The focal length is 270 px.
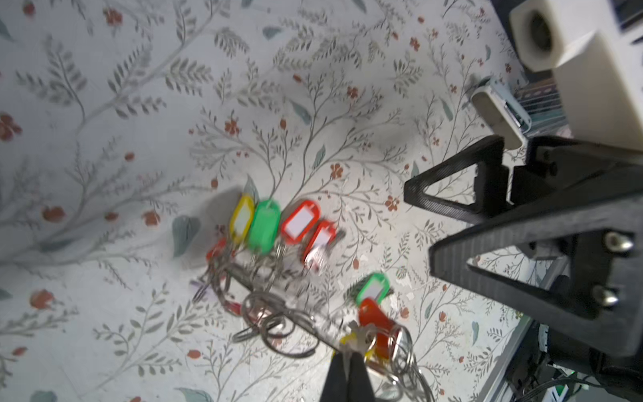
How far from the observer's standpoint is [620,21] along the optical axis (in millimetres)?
103

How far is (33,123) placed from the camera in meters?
0.21

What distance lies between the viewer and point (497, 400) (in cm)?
31.8

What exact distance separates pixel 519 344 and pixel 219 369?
1.275 ft

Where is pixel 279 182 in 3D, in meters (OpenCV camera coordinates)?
(-0.038, -0.016, 0.264)

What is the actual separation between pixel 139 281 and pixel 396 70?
33.6 cm

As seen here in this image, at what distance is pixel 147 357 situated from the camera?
207 mm

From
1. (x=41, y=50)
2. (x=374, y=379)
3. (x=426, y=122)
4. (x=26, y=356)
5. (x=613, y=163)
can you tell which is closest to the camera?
(x=613, y=163)

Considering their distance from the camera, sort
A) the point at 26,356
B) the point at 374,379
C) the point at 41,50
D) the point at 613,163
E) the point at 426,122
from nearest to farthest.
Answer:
the point at 613,163
the point at 26,356
the point at 41,50
the point at 374,379
the point at 426,122

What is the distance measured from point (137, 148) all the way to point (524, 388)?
0.50m

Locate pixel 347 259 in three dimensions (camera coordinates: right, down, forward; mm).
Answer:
(28, 57, 276)

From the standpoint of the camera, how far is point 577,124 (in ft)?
0.46

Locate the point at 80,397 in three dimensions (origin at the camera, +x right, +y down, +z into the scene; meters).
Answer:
(-0.162, 0.125, 0.192)

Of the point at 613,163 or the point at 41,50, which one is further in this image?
the point at 41,50

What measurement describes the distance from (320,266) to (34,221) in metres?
0.21

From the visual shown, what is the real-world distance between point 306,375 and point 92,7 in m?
0.33

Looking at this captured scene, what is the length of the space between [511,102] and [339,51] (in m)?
0.26

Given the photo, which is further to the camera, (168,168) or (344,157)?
(344,157)

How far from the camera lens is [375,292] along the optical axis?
0.27 meters

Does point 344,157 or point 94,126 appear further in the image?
point 344,157

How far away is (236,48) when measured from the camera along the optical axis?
270 millimetres

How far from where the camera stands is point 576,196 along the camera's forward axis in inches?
3.76

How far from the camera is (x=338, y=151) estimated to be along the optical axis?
292mm
